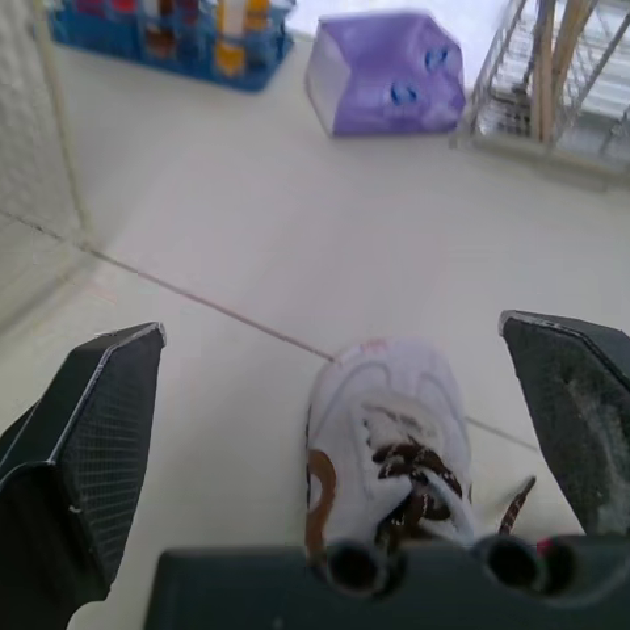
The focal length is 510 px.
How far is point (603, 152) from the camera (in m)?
0.43
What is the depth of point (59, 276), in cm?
30.2
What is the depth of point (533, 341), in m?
0.09
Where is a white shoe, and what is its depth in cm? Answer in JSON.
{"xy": [383, 440], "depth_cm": 21.0}
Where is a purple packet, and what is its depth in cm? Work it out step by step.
Location: (383, 72)
Edge pixels: (304, 75), (462, 70)
Size in pixels = sqrt((462 - 304)**2 + (75 - 70)**2) = 158 px
True size ~ 13.6 cm
Depth = focal length * true size / size in pixels = 510 * 13.6 / 158 = 43.9 cm
